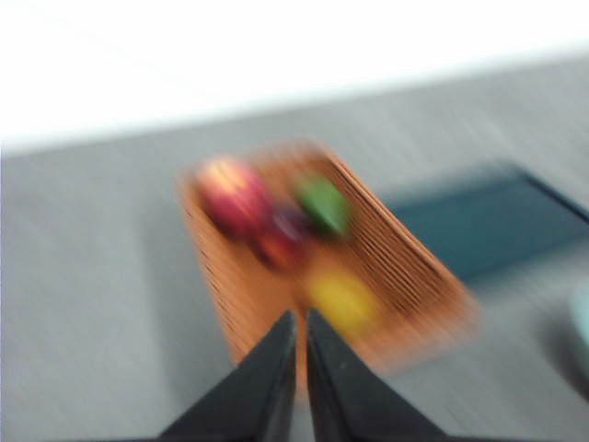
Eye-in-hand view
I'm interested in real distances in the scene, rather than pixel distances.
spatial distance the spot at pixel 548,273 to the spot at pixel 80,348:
476 millimeters.
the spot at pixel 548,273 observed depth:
448 millimeters.
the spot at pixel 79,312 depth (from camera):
425 millimeters.
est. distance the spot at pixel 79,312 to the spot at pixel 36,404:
100 millimeters.
